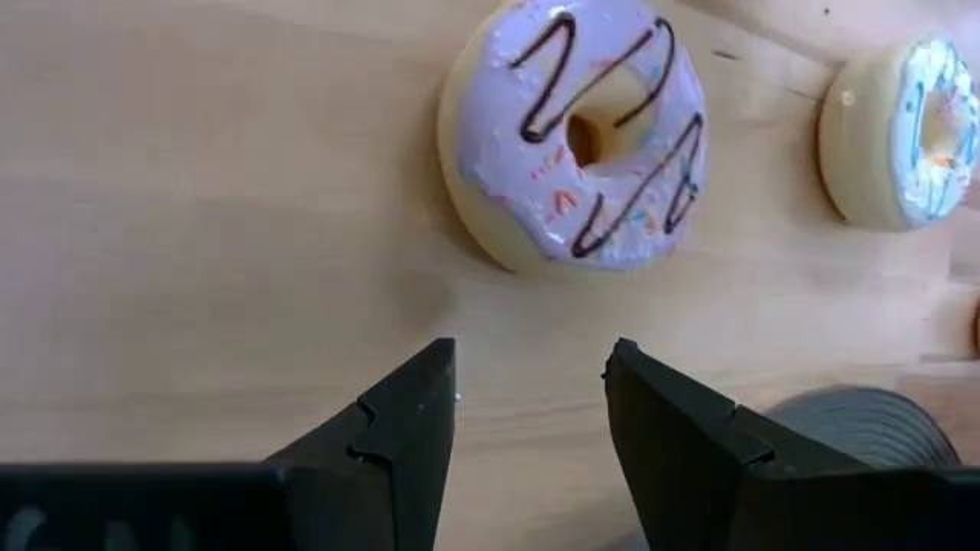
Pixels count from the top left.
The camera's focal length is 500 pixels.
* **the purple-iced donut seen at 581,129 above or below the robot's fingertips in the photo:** Above
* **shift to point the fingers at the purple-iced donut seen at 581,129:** Right by 0.6 inches, then up by 1.9 inches
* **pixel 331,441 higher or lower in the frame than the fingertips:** Lower
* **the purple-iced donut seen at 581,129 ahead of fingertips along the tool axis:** 2.3 inches
